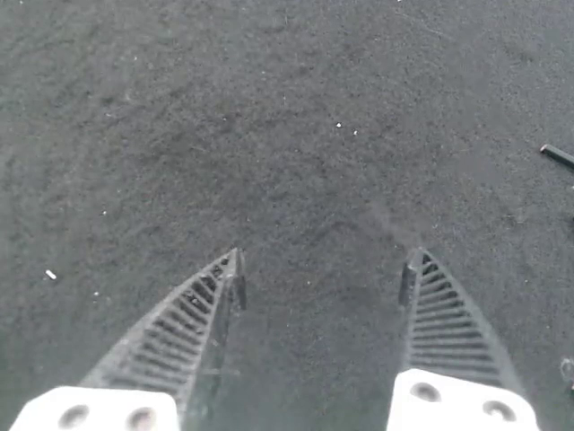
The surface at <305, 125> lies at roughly 19.3 centimeters from the camera.
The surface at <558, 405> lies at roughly 16.8 centimeters from the camera.
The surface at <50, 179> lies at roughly 17.1 centimeters from the camera.
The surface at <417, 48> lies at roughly 21.5 centimeters from the camera.
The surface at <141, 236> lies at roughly 16.8 centimeters from the camera.
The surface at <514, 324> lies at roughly 17.7 centimeters from the camera.
